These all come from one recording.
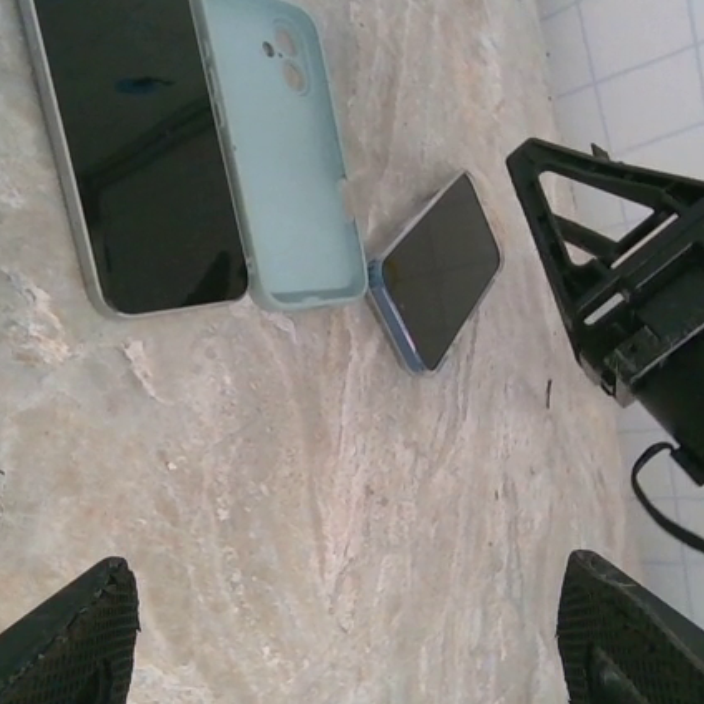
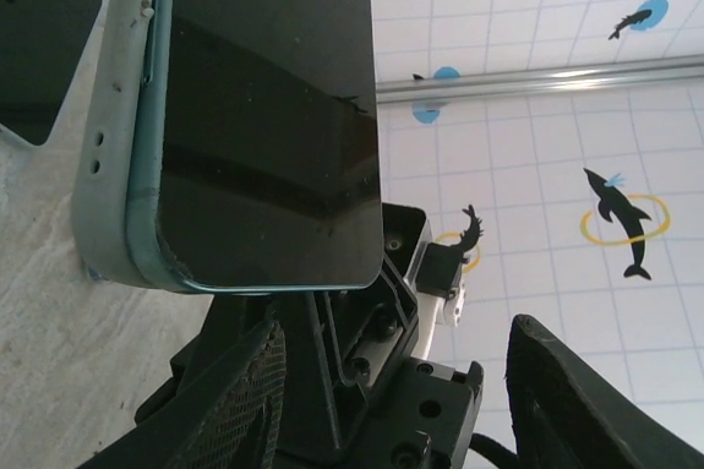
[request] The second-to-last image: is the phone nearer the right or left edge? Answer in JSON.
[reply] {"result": "left"}
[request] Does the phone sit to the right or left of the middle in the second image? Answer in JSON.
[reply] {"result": "left"}
